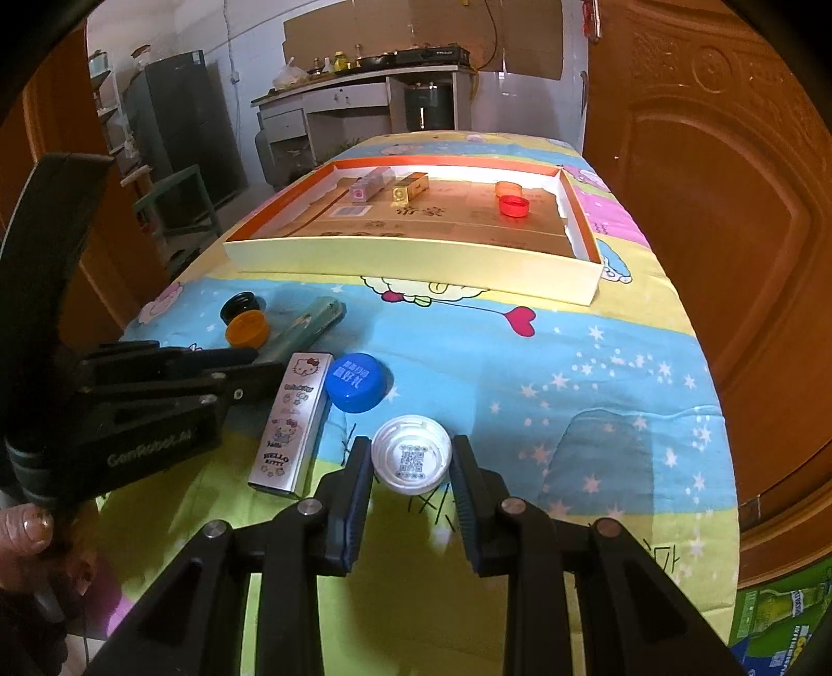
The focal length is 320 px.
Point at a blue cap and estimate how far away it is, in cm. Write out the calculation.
Position in the image: (353, 381)
Edges: (341, 356), (370, 409)
Apparent size = √((370 − 341)² + (409 − 356)²) = 60 px
Actual size ≈ 3.1 cm
Depth = focal length × actual size / apparent size = 320 × 3.1 / 60 = 16.5 cm
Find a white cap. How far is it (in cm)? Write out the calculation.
Position in the image: (411, 446)
Edges: (411, 415), (411, 495)
Apparent size = 495 − 415 = 80 px
Actual size ≈ 3.1 cm
Depth = focal length × actual size / apparent size = 320 × 3.1 / 80 = 12.4 cm
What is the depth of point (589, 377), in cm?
15.6
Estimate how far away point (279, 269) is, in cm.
24.0
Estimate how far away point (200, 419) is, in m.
0.091
